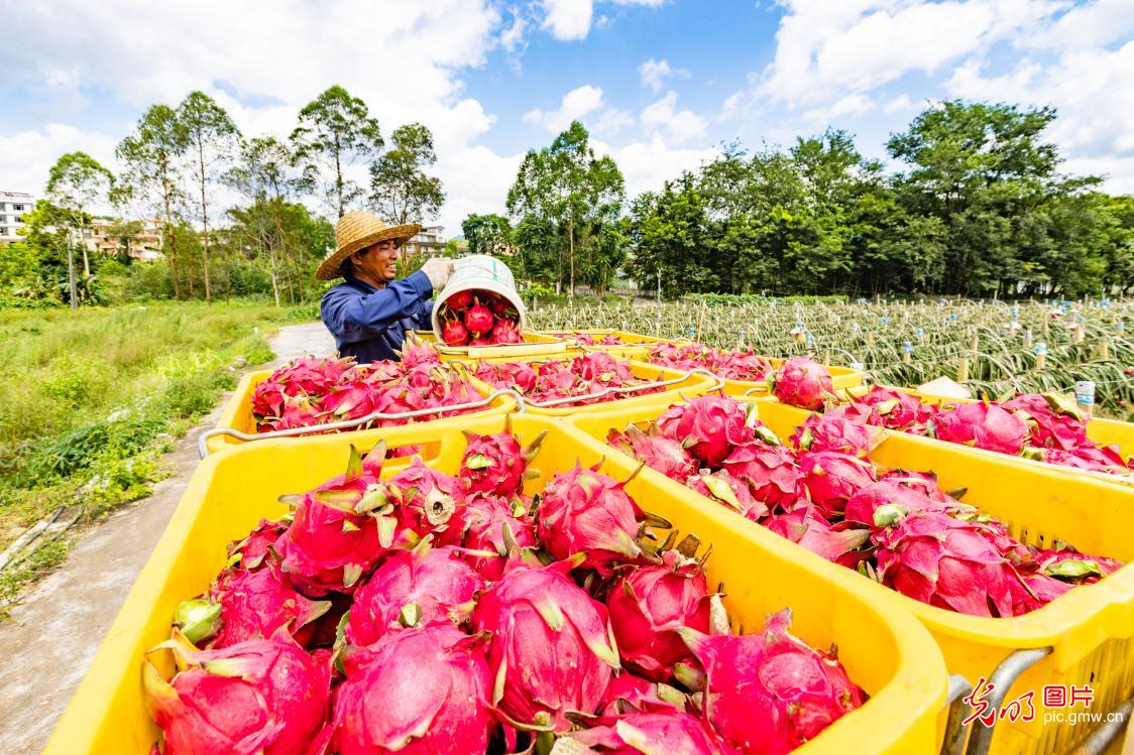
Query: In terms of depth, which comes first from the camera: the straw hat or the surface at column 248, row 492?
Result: the surface at column 248, row 492
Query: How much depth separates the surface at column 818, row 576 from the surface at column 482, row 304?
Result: approximately 1269 mm
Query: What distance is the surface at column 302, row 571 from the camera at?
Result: approximately 553 mm
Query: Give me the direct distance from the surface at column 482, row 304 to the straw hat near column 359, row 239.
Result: approximately 395 mm
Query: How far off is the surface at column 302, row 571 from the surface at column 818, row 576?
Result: approximately 453 mm
